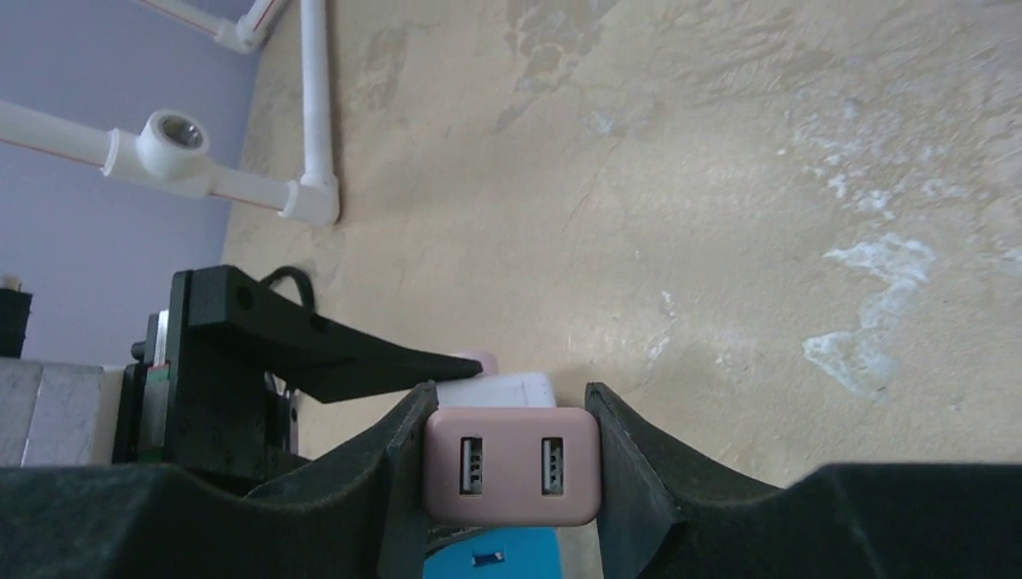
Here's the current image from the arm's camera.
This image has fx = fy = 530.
Prompt: How far away does the cube near [500, 389] sit from the point where this was shot in metres? Answer in JSON.
Response: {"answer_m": 0.231}

Prompt: how long is the thing, the plug near [511, 463]
Measure in metres. Answer in JSON.
Response: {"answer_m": 0.037}

Prompt: Is the breadth of the plug near [511, 463] smaller than 0.01 m? Answer in JSON.
Response: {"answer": false}

Prompt: What's the camera's distance to the plug near [511, 463] in metres? Answer in JSON.
Response: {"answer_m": 0.108}

